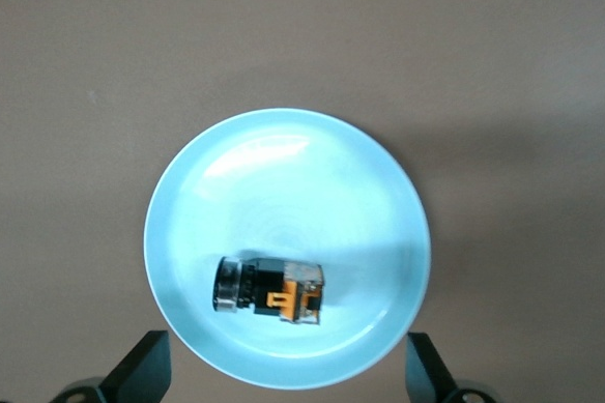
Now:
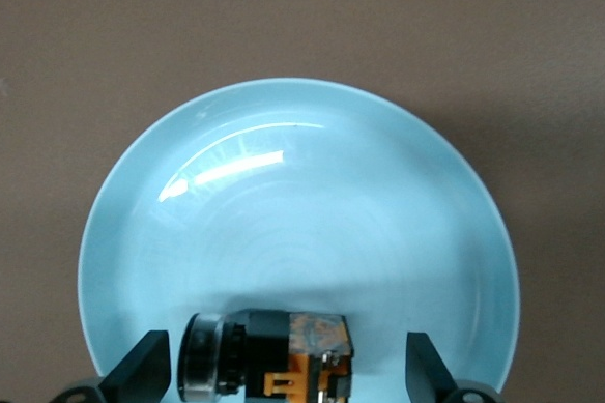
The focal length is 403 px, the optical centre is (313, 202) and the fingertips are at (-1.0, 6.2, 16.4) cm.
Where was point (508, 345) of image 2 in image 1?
[420, 292]
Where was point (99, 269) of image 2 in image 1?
[158, 228]
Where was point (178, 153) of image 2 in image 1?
[215, 151]
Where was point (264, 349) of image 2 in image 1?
[268, 278]
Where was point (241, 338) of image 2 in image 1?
[253, 272]
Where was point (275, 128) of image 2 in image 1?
[281, 139]
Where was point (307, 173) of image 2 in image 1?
[301, 169]
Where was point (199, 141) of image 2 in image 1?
[230, 144]
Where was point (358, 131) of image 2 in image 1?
[336, 145]
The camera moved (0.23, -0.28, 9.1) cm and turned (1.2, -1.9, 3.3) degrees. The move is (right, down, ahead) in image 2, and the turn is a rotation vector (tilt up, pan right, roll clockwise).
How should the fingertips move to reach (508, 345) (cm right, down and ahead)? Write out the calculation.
Match in image 1: (420, 292)
Lens distortion: small
With the camera's turn undone = (420, 292) rotated by (-1.2, 1.9, -3.3) degrees = (440, 295)
Disparity in x = 440 - 508 = -68 px
Pixels from centre = 440 - 313 = 127 px
Depth = (focal length * move right - pixels from centre * move ahead) / disparity = (403 * 0.23 - 127 * 9.1) / (-68) = (92.69 - 1155.7) / (-68) = -1063.01 / (-68) = 15.6 cm
Right of the camera = (x - centre x) * depth / focal length = (508 - 313) * 15.6 / 403 = 7.5 cm
Down from the camera = (y - centre y) * depth / focal length = (345 - 202) * 15.6 / 403 = 5.5 cm
Offset = (right, down, depth) - fingertips = (7.5, 5.5, 15.6) - (-1.0, 6.2, 16.4) = (8.5, -0.7, -0.8) cm
Between the fingers? no
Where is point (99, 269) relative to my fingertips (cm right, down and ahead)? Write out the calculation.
Match in image 1: (158, 228)
Lens distortion: small
With the camera's turn undone = (158, 228) rotated by (-1.2, 1.9, -3.3) degrees = (175, 245)
Disparity in x = 175 - 99 = 76 px
Pixels from centre = 175 - 313 = -138 px
Depth = (focal length * move right - pixels from centre * move ahead) / disparity = (403 * 0.23 - (-138) * 9.1) / 76 = (92.69 - (-1255.8)) / 76 = 1348.49 / 76 = 17.7 cm
Right of the camera = (x - centre x) * depth / focal length = (99 - 313) * 17.7 / 403 = -9.4 cm
Down from the camera = (y - centre y) * depth / focal length = (269 - 202) * 17.7 / 403 = 2.9 cm
Offset = (right, down, depth) - fingertips = (-9.4, 2.9, 17.7) - (-1.0, 6.2, 16.4) = (-8.4, -3.3, 1.3) cm
Between the fingers? no
